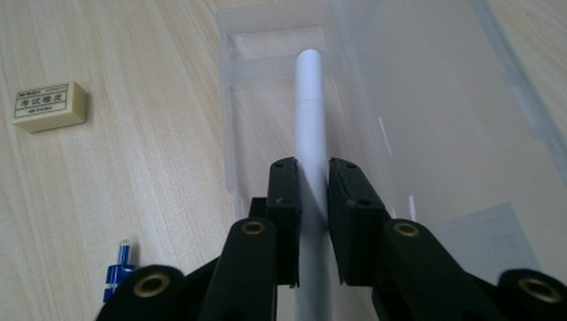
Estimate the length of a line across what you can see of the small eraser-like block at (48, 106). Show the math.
True span ≈ 2.3 cm
Edge pixels: (45, 88), (52, 127)
Span in the image = √((52 − 45)² + (127 − 88)²) = 40 px
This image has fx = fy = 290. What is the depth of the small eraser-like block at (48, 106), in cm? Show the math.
Distance from the camera = focal length × true span / span in the image = 290 × 2.3 / 40 = 16.7 cm
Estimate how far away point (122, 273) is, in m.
0.131
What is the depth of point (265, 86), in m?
0.181
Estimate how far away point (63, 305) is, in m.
0.135
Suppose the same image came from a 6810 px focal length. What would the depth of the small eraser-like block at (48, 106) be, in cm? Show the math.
Distance from the camera = focal length × true span / span in the image = 6810 × 2.3 / 40 = 391.6 cm
